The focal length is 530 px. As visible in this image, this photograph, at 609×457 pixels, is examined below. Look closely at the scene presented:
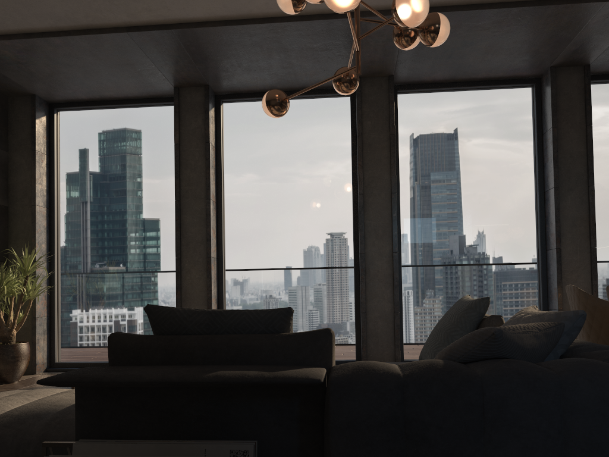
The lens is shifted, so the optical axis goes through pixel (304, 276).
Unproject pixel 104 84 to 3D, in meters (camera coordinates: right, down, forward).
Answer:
(-2.07, -1.99, 5.45)

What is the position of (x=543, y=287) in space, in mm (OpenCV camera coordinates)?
(2449, 113, 5386)

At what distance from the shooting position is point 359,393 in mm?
1465

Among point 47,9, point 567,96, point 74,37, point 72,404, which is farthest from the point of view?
point 567,96

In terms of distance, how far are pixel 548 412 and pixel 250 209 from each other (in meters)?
4.62

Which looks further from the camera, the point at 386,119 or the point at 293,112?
the point at 293,112

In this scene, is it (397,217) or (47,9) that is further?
(397,217)

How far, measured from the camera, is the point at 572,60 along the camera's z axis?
16.7 ft

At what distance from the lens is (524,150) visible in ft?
18.0

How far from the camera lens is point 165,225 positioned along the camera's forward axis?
19.0 feet

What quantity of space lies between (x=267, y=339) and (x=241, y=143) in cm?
439

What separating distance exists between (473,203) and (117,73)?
151 inches

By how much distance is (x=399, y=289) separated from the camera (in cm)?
551

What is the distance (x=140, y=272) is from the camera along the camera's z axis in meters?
5.82

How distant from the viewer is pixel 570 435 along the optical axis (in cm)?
141

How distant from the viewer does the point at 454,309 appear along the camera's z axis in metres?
2.92

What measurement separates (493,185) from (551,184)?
1.83 feet

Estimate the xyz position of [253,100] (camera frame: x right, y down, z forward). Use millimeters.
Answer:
(-564, -1927, 5758)

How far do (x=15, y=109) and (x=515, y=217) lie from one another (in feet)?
18.0

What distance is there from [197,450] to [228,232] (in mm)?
4297

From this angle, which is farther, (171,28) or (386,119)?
(386,119)

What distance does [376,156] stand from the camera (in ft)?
17.6

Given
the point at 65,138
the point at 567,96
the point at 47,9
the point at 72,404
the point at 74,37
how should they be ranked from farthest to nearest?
the point at 65,138, the point at 567,96, the point at 74,37, the point at 47,9, the point at 72,404
